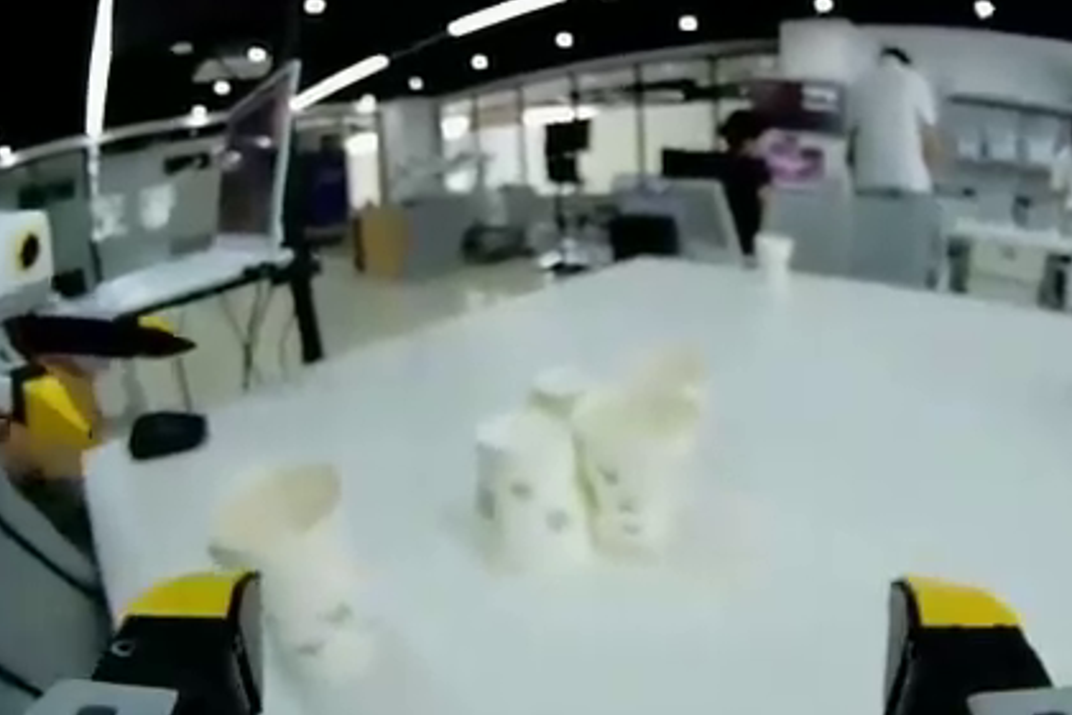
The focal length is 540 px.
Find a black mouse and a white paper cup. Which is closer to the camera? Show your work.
Black mouse: at (164, 432), depth ≈ 43.0 cm
White paper cup: at (532, 504), depth ≈ 28.0 cm
Comparison: 28.0 < 43.0
Answer: white paper cup
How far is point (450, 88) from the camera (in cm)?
567.0
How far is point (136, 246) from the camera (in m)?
4.500
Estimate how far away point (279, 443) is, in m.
0.458
